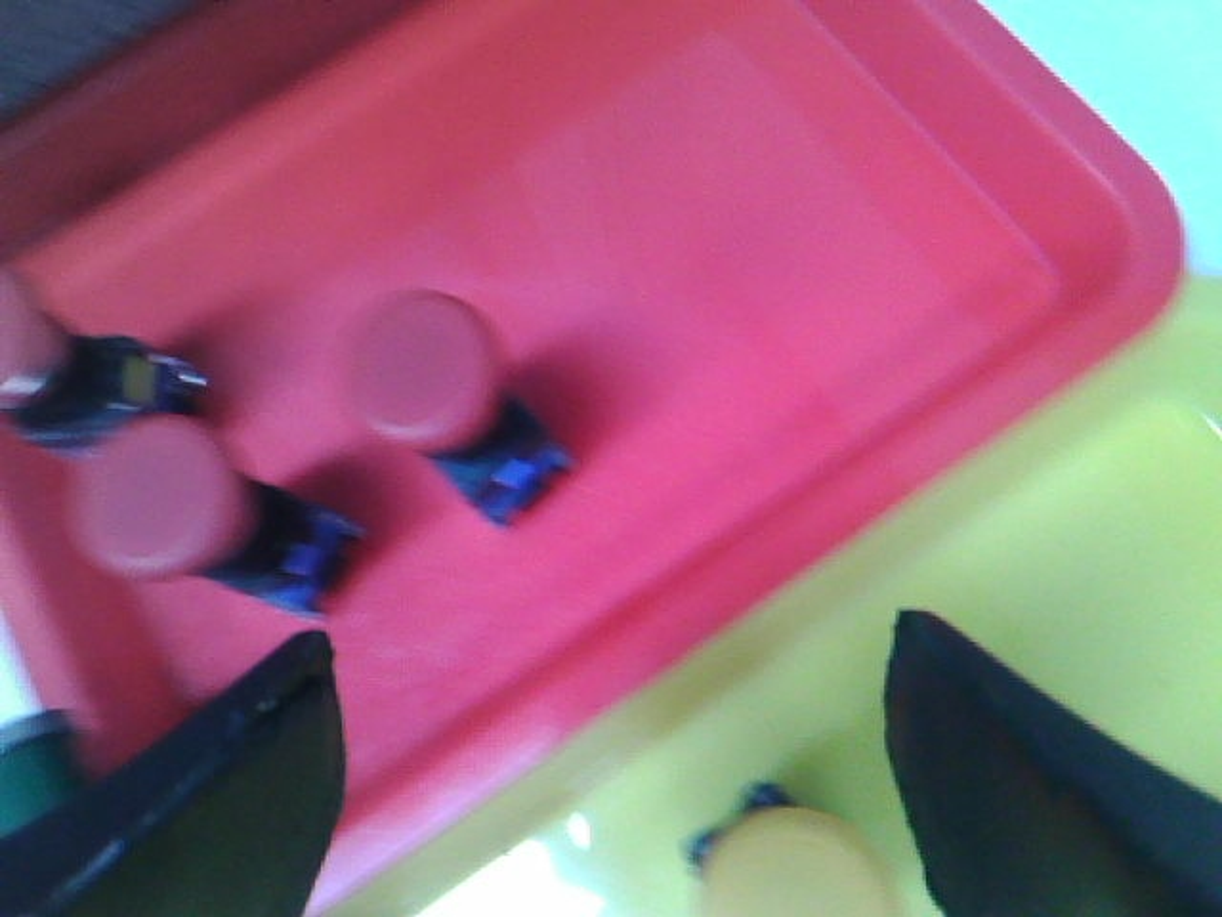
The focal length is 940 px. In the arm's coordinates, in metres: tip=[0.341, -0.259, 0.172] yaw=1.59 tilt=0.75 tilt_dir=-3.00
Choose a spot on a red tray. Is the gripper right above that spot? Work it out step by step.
Red tray: pixel (783, 247)
Where the gripper would land: (695, 764)
Gap right in the image ~ 0.036 m
Gap up in the image ~ 0.151 m
Image right, in the arm's axes = (cos(yaw), sin(yaw)) = (cos(1.59), sin(1.59)) = (-0.019, 1.000)
Image up, in the arm's axes = (-sin(yaw), cos(yaw)) = (-1.000, -0.019)
Move = gap right * image right + gap up * image up = 0.036 * (-0.019, 1.000) + 0.151 * (-1.000, -0.019) = (-0.152, 0.033) m
Target = tip + move = (0.341, -0.259) + (-0.152, 0.033) = (0.189, -0.226) m
Length of the move = sqrt((-0.152)**2 + 0.033**2) = 0.156 m
Lined up (within 0.02 m)? 0.156 >= 0.02, so no
